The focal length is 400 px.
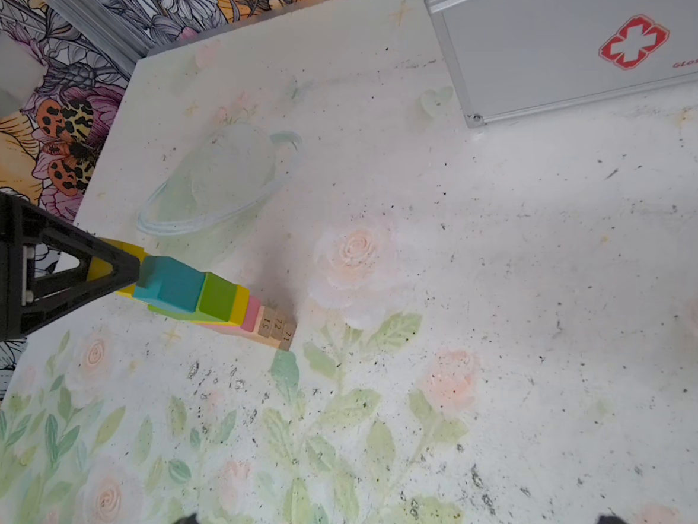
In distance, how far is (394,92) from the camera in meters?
0.439

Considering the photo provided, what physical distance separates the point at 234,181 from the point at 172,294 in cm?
25.3

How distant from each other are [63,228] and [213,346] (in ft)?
0.734

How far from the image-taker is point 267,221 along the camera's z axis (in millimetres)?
468

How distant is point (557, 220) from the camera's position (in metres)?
0.297

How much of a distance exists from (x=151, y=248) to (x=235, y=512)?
13.52 inches

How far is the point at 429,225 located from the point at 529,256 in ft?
0.304

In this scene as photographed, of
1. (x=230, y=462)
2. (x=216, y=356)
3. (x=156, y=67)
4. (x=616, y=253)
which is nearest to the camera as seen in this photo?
(x=616, y=253)

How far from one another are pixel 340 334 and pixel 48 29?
0.712m

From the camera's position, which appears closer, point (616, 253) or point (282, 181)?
point (616, 253)

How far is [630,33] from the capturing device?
10.37 inches

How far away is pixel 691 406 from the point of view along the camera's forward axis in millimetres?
211

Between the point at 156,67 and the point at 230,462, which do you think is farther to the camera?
the point at 156,67

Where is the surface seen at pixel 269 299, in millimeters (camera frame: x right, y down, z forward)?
(-79, 39, 422)

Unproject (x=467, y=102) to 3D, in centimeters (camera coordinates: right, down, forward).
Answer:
(10.2, -12.5, 34.6)

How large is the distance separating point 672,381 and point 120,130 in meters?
0.804

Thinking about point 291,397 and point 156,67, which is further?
point 156,67

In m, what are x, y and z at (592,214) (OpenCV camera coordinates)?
(0.183, -0.033, 0.285)

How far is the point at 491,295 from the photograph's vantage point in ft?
0.989

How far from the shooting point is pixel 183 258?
0.520m

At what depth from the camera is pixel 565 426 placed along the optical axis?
0.791ft

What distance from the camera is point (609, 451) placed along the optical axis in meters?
0.223

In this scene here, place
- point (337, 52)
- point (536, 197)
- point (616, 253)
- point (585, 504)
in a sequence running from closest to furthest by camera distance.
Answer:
point (585, 504)
point (616, 253)
point (536, 197)
point (337, 52)
